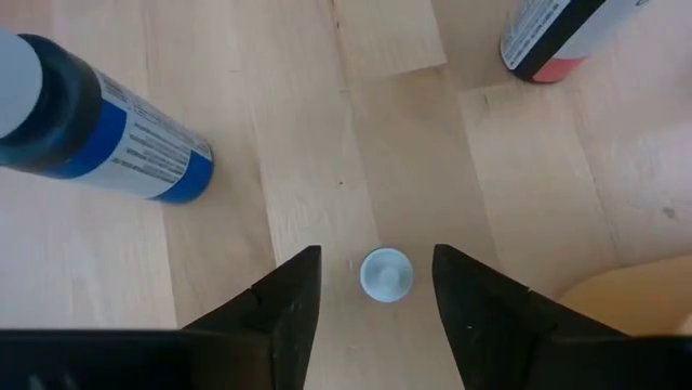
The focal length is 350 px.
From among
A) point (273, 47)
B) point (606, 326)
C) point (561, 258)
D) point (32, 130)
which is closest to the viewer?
point (606, 326)

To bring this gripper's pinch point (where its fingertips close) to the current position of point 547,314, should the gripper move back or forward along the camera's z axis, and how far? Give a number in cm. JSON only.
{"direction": "back", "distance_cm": 4.6}

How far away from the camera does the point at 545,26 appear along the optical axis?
0.125 metres

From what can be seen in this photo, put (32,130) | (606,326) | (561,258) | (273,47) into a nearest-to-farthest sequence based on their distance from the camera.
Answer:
1. (606,326)
2. (32,130)
3. (561,258)
4. (273,47)

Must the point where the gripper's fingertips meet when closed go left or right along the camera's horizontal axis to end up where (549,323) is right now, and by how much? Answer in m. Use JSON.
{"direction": "right", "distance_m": 0.025}

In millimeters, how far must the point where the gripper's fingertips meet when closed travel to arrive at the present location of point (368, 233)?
42

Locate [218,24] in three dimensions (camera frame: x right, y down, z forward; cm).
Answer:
(-6.5, -8.6, 17.3)

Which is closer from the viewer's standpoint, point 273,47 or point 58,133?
point 58,133

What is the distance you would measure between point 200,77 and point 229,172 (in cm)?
5.1

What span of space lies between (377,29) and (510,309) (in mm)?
143

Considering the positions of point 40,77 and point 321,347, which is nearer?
point 40,77

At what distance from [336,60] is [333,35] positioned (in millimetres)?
13

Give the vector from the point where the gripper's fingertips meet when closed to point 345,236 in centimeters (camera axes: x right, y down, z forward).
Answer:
(-1.2, -0.2, 4.3)

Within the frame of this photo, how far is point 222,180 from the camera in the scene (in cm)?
16.0

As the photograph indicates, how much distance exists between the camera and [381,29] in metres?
0.166

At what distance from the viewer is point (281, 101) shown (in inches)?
6.44

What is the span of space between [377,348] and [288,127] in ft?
0.341

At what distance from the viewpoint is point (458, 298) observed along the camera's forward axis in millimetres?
86

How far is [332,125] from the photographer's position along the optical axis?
160mm

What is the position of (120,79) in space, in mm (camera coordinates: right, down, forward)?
(-113, -59, 172)

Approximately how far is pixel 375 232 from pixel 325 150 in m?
0.043

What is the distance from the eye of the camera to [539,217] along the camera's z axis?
148 mm

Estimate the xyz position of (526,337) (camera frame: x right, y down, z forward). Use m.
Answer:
(0.031, 0.024, 0.060)

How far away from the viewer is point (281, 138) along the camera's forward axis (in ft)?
0.527

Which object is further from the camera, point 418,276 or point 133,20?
point 133,20

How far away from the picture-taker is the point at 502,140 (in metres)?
0.154

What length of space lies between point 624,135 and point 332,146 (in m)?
0.127
